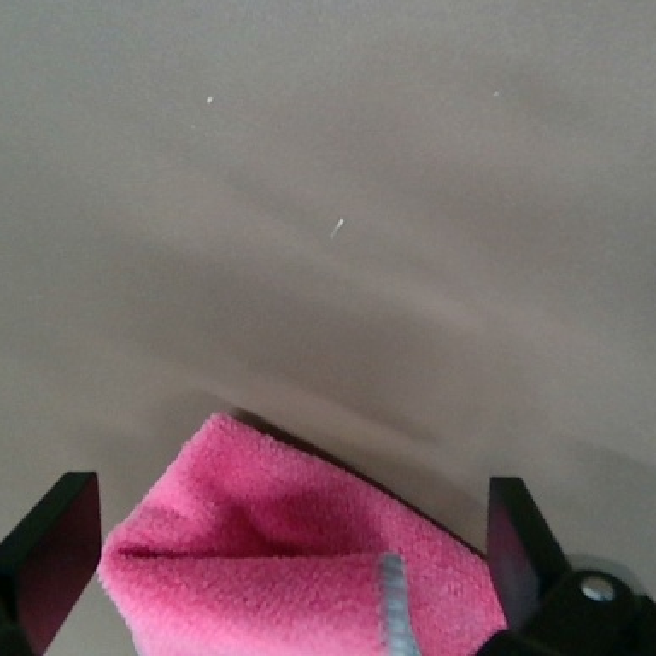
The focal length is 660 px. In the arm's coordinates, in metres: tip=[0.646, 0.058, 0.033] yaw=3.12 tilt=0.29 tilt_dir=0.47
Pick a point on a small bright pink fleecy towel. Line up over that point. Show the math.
Small bright pink fleecy towel: at (345, 578)
Spot straight below the gripper: (337, 419)
Offset right in the picture ≈ 0.012 m
Offset up in the picture ≈ -0.018 m
Picture right, in the arm's axes = (cos(yaw), sin(yaw)) = (cos(3.12), sin(3.12)) = (-1.000, 0.022)
Picture up, in the arm's axes = (-sin(yaw), cos(yaw)) = (-0.022, -1.000)
Move = offset right × picture right + offset up × picture up = 0.012 × (-1.000, 0.022) + (-0.018) × (-0.022, -1.000) = (-0.012, 0.018) m
Target = tip + move = (0.646, 0.058) + (-0.012, 0.018) = (0.634, 0.076) m
Distance to move = √((-0.012)² + 0.018²) = 0.022 m
Lined up to begin with (within 0.02 m)? 0.022 ≥ 0.02, so no
